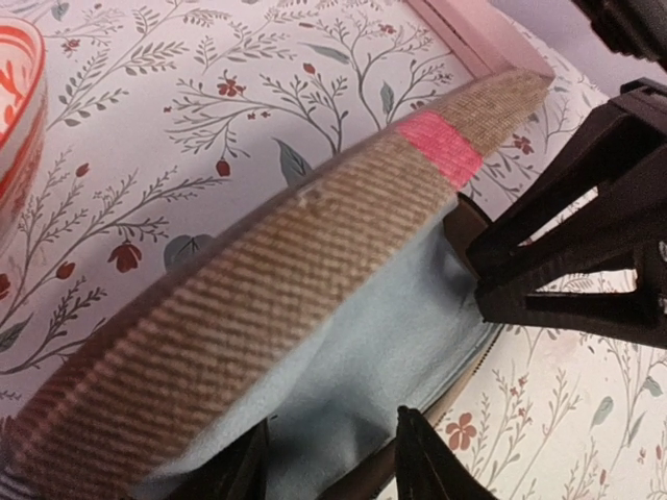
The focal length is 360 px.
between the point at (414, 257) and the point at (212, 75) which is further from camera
the point at (212, 75)

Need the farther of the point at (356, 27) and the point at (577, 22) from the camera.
the point at (577, 22)

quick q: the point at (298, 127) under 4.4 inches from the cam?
no

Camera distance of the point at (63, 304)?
3.9 inches

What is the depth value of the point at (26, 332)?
3.5 inches

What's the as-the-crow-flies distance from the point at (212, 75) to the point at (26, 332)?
5.7 inches

